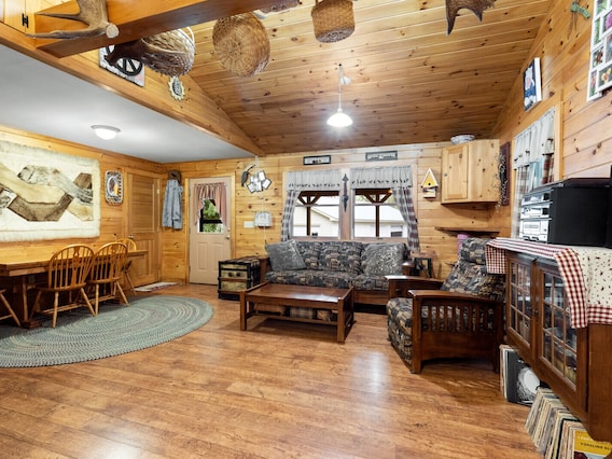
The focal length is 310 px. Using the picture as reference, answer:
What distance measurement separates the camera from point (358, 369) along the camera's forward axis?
7.94ft

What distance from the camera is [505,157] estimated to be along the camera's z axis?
3.41 m

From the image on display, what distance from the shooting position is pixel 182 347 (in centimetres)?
287

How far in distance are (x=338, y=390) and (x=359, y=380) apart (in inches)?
8.1

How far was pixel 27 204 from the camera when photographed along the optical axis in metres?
3.93

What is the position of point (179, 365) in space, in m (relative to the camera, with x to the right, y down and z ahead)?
(-1.02, 1.10, 2.50)

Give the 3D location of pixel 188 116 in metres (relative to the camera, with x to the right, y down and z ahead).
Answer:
(-1.38, -1.32, 3.65)

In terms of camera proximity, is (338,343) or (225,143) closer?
(338,343)

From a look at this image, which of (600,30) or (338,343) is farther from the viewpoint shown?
(338,343)

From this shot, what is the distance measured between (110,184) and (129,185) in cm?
36

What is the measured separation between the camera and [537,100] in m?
2.62

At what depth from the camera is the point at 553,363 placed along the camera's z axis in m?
1.46

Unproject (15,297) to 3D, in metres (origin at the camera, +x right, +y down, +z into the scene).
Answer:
(-3.23, 0.76, 3.50)

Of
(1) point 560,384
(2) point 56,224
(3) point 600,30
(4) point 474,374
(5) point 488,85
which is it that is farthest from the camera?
(2) point 56,224

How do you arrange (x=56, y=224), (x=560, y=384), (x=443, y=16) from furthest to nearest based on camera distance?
(x=56, y=224) > (x=443, y=16) > (x=560, y=384)

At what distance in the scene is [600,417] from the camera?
1.15 metres

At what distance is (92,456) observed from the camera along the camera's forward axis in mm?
1544

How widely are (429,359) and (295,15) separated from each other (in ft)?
10.8

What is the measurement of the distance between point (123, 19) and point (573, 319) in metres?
2.62

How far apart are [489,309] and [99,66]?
3736 millimetres

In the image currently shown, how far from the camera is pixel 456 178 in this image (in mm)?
3881

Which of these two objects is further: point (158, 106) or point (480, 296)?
point (158, 106)

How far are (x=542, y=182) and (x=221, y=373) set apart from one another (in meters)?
2.95
